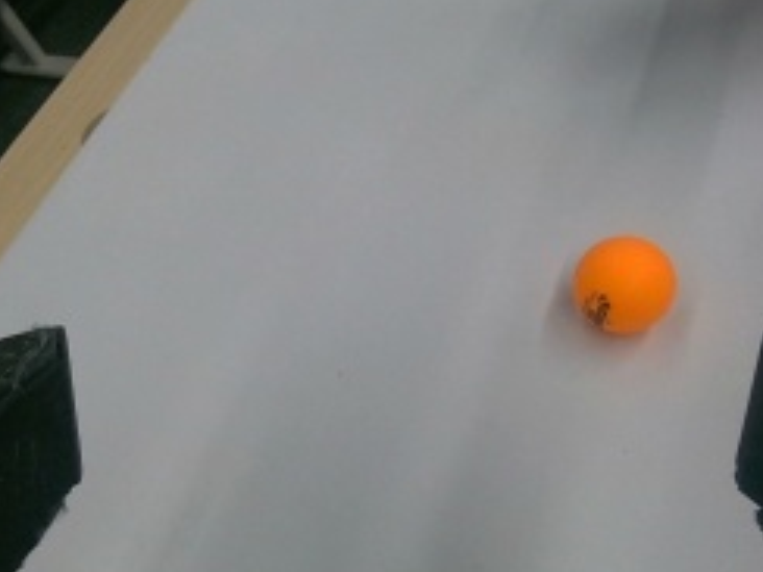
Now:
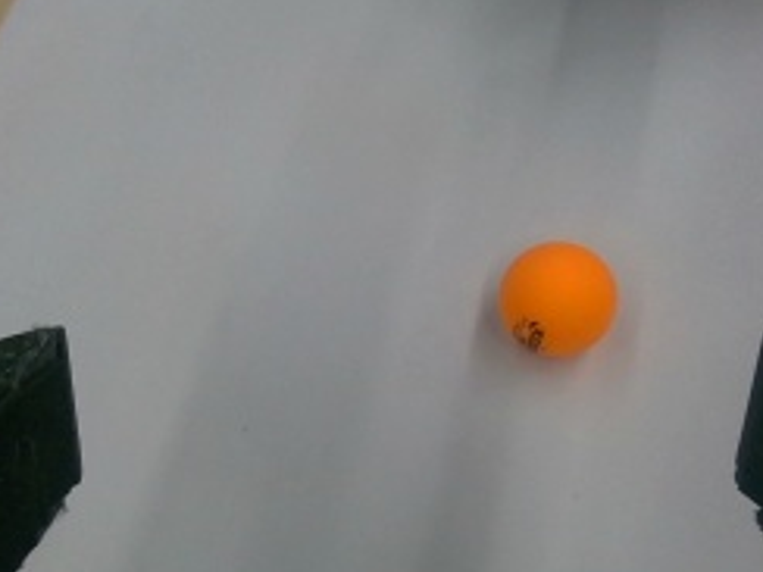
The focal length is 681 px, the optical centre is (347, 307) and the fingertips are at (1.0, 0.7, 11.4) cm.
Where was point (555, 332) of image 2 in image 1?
[620, 306]
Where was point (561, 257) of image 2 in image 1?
[629, 249]
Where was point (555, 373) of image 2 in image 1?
[615, 349]
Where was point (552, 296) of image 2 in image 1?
[620, 275]
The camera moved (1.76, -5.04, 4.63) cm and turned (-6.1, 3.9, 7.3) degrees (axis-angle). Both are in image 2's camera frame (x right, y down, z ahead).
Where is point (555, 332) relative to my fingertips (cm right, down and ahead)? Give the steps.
Match in image 1: (620, 306)
Lens distortion: small
Corrected for the turn = (620, 306) rotated by (6.1, -3.9, -7.3) degrees = (563, 203)
Parallax in y = 203 − 332 = -129 px
Pixels from centre = 203 − 307 = -104 px
Depth = (focal length × move down − pixels from centre × move ahead) / parallax = (681 × (-5.04) − (-104) × 4.63) / (-129) = (-3432.24 − (-481.52)) / (-129) = -2950.72 / (-129) = 22.9 cm
Right of the camera = (x − centre x) × depth / focal length = (555 − 347) × 22.9 / 681 = 7.0 cm
Down from the camera = (y − centre y) × depth / focal length = (332 − 307) × 22.9 / 681 = 0.8 cm
Offset = (right, down, depth) − fingertips = (7.0, 0.8, 22.9) − (1.0, 0.7, 11.4) = (6.0, 0.1, 11.5) cm
Would closing now pinch that exact spot? no
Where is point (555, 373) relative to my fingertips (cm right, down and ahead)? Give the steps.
Match in image 1: (615, 349)
Lens distortion: small
Corrected for the turn = (615, 349) rotated by (6.1, -3.9, -7.3) degrees = (562, 246)
Parallax in y = 246 − 373 = -127 px
Pixels from centre = 246 − 307 = -61 px
Depth = (focal length × move down − pixels from centre × move ahead) / parallax = (681 × (-5.04) − (-61) × 4.63) / (-127) = (-3432.24 − (-282.43)) / (-127) = -3149.81 / (-127) = 24.8 cm
Right of the camera = (x − centre x) × depth / focal length = (555 − 347) × 24.8 / 681 = 7.6 cm
Down from the camera = (y − centre y) × depth / focal length = (373 − 307) × 24.8 / 681 = 2.4 cm
Offset = (right, down, depth) − fingertips = (7.6, 2.4, 24.8) − (1.0, 0.7, 11.4) = (6.6, 1.7, 13.4) cm
Would closing now pinch that exact spot? no
